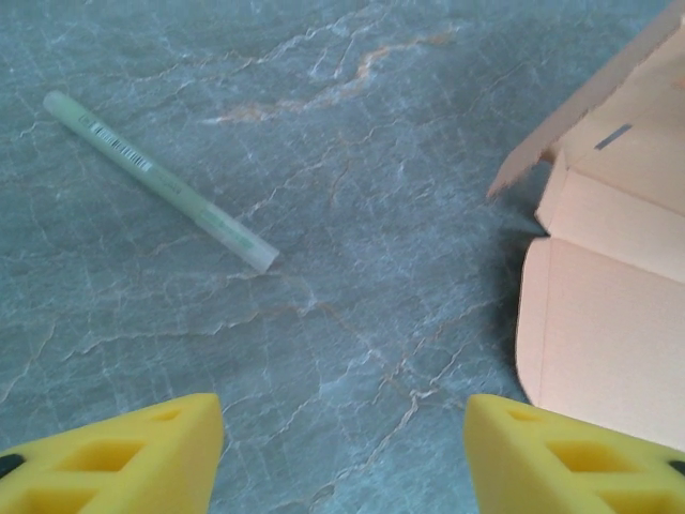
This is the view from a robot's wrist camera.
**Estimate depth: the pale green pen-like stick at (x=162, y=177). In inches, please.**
7

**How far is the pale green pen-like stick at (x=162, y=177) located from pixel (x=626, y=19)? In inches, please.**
15

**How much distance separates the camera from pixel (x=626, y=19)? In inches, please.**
13

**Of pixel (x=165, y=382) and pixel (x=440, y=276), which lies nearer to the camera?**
pixel (x=165, y=382)

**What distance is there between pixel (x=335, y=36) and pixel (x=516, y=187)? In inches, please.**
5

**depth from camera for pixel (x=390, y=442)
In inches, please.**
8

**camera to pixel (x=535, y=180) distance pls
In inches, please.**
10

